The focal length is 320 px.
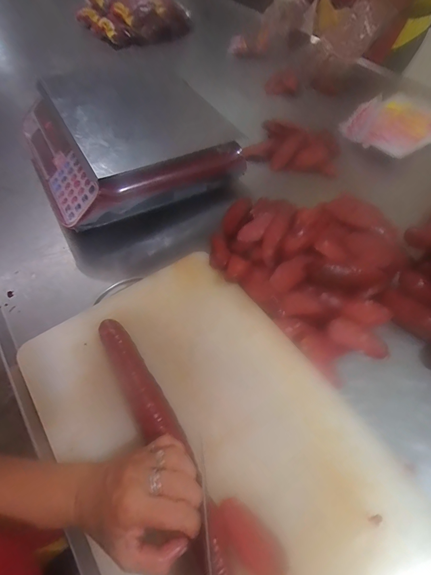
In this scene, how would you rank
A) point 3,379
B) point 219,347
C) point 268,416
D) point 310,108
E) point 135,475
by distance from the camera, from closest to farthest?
point 135,475, point 268,416, point 219,347, point 310,108, point 3,379

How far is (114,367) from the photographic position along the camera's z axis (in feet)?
1.232

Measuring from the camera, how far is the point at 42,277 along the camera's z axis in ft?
1.692

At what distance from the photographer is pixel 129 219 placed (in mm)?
537

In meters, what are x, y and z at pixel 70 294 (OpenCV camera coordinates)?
(-0.229, 0.012, 0.504)

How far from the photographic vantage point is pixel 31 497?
0.289 meters

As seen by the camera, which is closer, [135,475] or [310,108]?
[135,475]

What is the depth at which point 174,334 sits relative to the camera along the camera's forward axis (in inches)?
16.61

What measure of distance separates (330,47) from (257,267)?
69.9cm

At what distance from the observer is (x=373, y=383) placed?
405 millimetres

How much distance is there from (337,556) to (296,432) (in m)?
0.110

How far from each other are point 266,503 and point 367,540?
0.098 metres

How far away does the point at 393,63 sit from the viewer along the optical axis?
3.369 feet

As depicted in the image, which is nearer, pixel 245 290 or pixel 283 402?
pixel 283 402

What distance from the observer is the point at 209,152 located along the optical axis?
0.539m

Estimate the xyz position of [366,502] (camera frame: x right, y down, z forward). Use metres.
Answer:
(0.150, 0.214, 0.317)

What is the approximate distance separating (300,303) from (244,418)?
6.68 inches

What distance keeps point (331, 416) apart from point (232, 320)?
0.164 meters

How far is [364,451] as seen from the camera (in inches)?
13.40

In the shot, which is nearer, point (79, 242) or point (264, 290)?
point (264, 290)

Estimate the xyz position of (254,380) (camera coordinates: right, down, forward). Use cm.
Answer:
(4.8, 11.5, 39.6)

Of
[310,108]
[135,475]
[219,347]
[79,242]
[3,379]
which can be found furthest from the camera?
[3,379]

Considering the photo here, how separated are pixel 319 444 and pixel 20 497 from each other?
0.973ft
